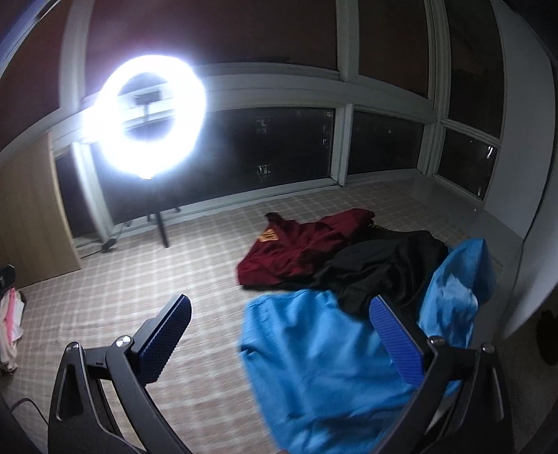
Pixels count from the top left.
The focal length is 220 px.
- viewer distance to the spot at pixel (352,407): 19.0 centimeters.
- pixel of the bright blue garment: (324,367)
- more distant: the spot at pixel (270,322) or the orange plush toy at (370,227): Orange plush toy not found.
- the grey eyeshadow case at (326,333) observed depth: Can't see any grey eyeshadow case.
